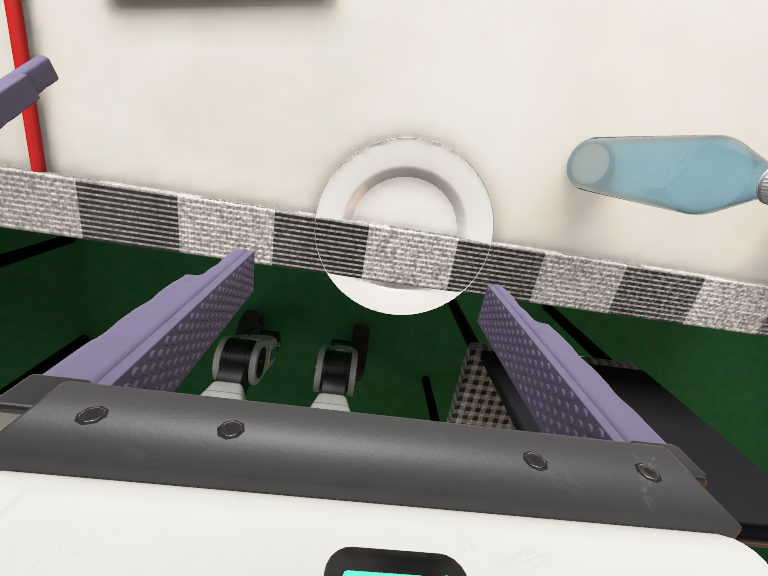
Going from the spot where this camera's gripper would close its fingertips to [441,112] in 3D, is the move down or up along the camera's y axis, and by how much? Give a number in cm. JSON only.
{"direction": "up", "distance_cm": 23.6}

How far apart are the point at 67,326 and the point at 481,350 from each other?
1.530 meters

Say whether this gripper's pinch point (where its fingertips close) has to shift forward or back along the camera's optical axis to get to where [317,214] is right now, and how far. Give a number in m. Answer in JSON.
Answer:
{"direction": "forward", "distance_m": 0.316}

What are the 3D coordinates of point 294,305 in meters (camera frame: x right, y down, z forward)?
(-0.341, 0.067, 1.409)

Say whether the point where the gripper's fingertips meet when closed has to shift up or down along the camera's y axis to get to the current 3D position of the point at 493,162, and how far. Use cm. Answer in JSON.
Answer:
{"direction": "up", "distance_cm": 17.7}

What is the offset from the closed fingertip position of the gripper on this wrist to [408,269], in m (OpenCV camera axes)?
(0.044, -0.028, 0.350)

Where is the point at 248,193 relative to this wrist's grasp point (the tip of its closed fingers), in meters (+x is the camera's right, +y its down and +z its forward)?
(-0.186, -0.135, 0.319)

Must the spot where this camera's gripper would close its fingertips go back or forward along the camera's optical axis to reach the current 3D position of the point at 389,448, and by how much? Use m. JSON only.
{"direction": "back", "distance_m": 0.139}

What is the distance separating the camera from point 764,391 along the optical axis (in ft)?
5.347

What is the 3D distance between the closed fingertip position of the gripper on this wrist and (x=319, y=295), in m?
1.213

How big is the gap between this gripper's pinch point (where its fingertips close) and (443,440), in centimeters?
13.9

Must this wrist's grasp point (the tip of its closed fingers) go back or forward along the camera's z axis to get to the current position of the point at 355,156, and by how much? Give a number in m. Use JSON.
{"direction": "forward", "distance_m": 0.289}

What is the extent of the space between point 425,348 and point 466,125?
3.603ft

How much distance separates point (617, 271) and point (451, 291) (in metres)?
0.257

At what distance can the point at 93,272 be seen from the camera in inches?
52.64

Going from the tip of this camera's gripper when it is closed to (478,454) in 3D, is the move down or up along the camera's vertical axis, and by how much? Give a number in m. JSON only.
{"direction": "down", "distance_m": 0.032}

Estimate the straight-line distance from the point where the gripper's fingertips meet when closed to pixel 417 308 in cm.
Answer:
38.1

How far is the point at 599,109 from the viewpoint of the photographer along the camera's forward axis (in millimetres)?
501

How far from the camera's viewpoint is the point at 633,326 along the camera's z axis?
1.489 m

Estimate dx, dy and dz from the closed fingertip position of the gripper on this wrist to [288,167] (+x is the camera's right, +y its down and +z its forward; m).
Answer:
(-0.126, -0.168, 0.308)
